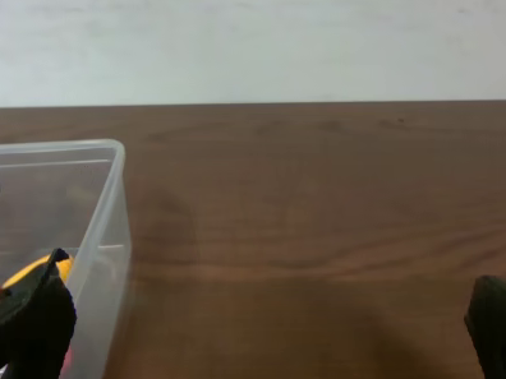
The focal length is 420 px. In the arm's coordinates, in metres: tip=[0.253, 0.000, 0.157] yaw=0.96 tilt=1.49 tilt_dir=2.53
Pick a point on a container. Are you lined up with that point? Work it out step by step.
Container: pixel (59, 204)
Going straight down, the gripper lands: below the picture
Error right in the picture ≈ -0.173 m
Error up in the picture ≈ 0.206 m
Picture right, in the arm's axes = (cos(yaw), sin(yaw)) = (cos(0.96), sin(0.96)) = (0.574, 0.819)
Picture up, in the arm's axes = (-sin(yaw), cos(yaw)) = (-0.819, 0.574)
Move = error right * picture right + error up * picture up = -0.173 * (0.574, 0.819) + 0.206 * (-0.819, 0.574) = (-0.268, -0.023) m
Goal = tip + move = (0.253, 0.000) + (-0.268, -0.023) = (-0.015, -0.023) m
Distance to move = sqrt((-0.268)^2 + (-0.023)^2) = 0.269 m
Lined up (within 0.02 m)? 0.269 >= 0.02, so no
